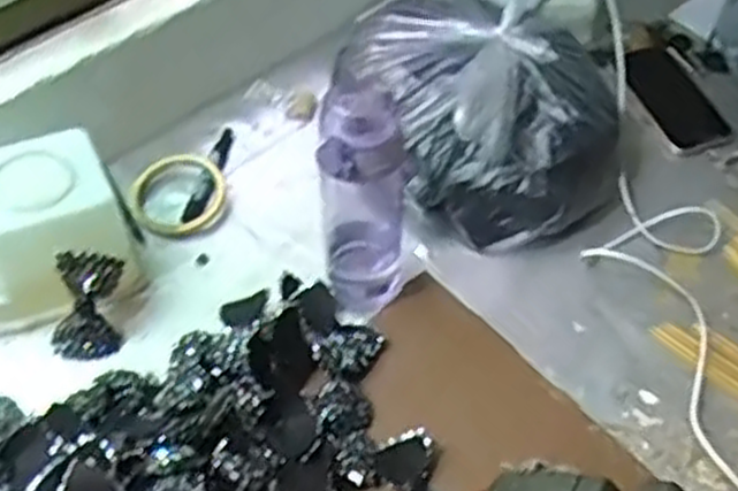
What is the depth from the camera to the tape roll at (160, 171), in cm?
90.8
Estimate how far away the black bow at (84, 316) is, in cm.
80.2
